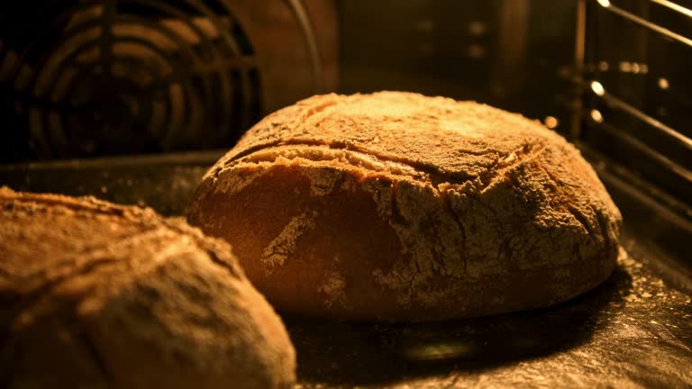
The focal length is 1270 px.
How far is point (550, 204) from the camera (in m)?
0.702
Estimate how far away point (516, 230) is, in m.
0.682
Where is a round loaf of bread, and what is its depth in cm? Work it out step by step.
Location: (408, 211)
Opposite edges: (195, 196), (617, 225)
Apparent span = sqrt((617 - 195)^2 + (225 - 196)^2) = 423 px
True span ≈ 23.0 cm
Distance = focal length * true span / apparent span = 1270 * 23.0 / 423 = 69.1 cm
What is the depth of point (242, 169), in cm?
71.6
